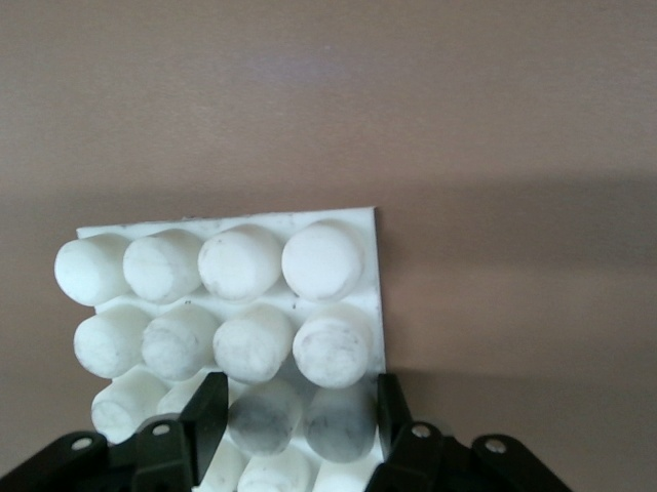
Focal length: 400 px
Between point (51, 306) and point (250, 241), the one that comes first in depth is point (250, 241).
In this photo, of point (141, 221) and point (586, 253), the one closer to the camera is point (586, 253).
The distance from point (346, 459) to point (586, 253) is 4.3 in.
The distance from the camera to point (387, 23) comes out to 5.1 in.
Measured point to point, point (141, 221) and point (250, 241) are 2.5 in apart.
The distance from the camera to point (373, 72) is 5.2 in.
As the crow flies, point (51, 306) to point (387, 23) is 7.7 in.
Point (346, 459) lies at roughly 5.6 in from the camera.
